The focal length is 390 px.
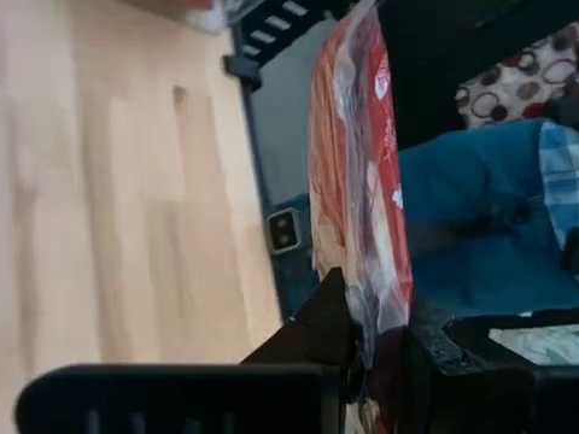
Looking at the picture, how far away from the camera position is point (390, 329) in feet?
0.253

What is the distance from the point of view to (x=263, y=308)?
41.8 centimetres

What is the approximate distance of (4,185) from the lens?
0.299 meters

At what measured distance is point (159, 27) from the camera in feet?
1.430

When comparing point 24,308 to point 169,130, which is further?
point 169,130

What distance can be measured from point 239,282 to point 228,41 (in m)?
0.306

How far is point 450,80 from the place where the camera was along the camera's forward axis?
6.176 feet

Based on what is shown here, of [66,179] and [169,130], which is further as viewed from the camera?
[169,130]

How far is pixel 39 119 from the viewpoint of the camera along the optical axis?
32.8cm

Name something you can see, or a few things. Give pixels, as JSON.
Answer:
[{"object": "packet", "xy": [356, 205]}]

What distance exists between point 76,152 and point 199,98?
0.152 meters

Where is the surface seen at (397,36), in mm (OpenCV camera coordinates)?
(625, -1041, 2208)

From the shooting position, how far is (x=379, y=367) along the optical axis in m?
0.075

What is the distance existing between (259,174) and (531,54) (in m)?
1.633

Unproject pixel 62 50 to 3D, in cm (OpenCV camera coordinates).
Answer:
(-19.7, -14.6, 35.7)

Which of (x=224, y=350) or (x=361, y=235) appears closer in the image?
(x=361, y=235)

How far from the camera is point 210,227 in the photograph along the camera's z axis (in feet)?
1.329

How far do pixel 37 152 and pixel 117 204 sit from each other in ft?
0.224
